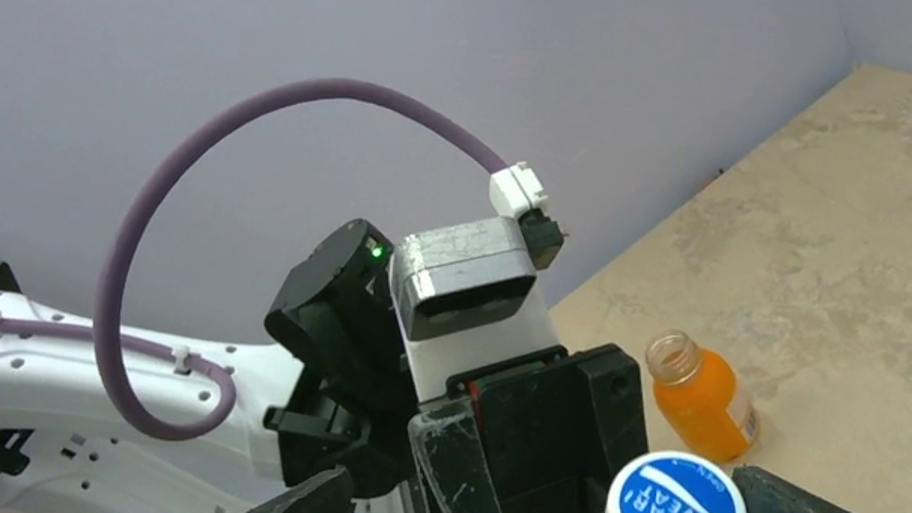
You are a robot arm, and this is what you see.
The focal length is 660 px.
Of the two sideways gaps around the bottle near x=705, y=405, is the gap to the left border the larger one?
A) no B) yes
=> B
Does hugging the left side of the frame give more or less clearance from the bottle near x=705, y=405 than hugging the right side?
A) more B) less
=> A
